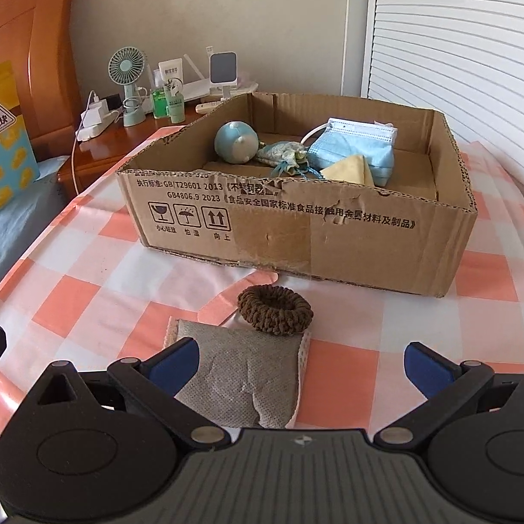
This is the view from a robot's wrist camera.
true width of the brown knitted hair scrunchie ... 4.7 centimeters
depth at the teal round toy ... 30.5 centimeters
measured depth of the yellow cloth ... 26.8 centimeters
straight-line distance the cardboard box at 400,236 to the teal round toy at 236,143 ... 20.5 centimeters
